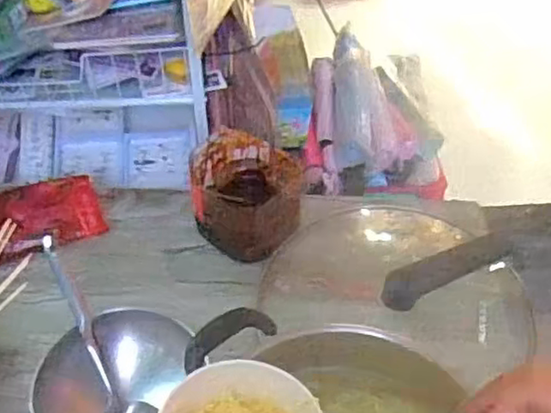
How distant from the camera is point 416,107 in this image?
4.337 feet

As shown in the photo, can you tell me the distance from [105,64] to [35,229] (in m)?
0.236

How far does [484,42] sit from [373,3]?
45.1 cm

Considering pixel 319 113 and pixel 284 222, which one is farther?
pixel 319 113

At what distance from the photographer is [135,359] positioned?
67.0 centimetres

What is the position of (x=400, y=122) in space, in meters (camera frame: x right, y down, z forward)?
(0.232, -0.157, 1.243)

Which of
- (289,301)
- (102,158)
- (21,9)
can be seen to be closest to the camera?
(289,301)

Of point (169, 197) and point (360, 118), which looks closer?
point (169, 197)

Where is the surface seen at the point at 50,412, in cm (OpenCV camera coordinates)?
(-22.8, 20.8, 64.3)

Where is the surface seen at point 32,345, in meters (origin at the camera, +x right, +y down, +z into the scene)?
(-0.289, 0.165, 0.758)

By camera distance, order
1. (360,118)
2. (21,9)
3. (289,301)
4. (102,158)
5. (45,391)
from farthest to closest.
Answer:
1. (360,118)
2. (102,158)
3. (21,9)
4. (289,301)
5. (45,391)

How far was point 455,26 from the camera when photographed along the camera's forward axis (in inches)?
98.88

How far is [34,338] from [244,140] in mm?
367

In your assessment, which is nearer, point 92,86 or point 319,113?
point 92,86

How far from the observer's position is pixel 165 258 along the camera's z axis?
33.34 inches

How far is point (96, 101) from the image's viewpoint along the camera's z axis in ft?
2.989

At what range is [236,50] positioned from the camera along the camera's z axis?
958 millimetres

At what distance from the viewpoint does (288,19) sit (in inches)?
51.86

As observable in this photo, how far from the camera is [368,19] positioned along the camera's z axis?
2621 millimetres

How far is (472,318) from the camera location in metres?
0.773

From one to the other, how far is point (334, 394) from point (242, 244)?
33.7cm

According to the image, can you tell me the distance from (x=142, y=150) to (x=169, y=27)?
0.898ft

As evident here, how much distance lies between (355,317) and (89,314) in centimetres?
31.2
